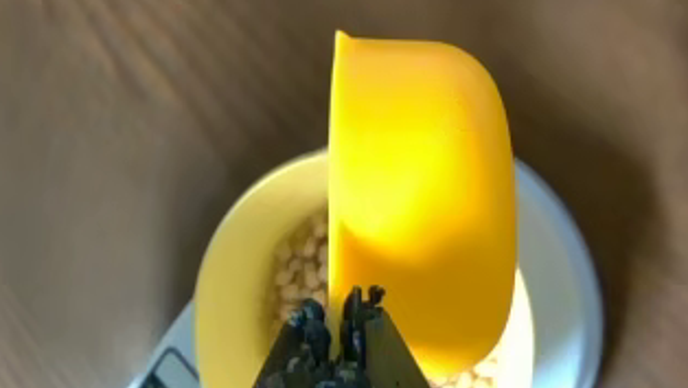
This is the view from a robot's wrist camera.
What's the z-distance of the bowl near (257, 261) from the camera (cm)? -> The depth is 28.4 centimeters.
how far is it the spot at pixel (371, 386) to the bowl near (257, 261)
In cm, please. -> It's about 21.3 centimeters.
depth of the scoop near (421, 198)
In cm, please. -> Close to 10.9 centimeters.
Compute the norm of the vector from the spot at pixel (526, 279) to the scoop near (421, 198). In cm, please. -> 17.1 centimeters or so.
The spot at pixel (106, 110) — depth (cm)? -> It's roughly 38.7 centimeters from the lens.
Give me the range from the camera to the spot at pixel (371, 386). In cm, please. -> About 7.5 centimeters from the camera.
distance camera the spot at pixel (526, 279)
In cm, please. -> Around 26.8 centimeters.
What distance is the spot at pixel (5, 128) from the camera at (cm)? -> Somewhere near 41.1 centimeters.
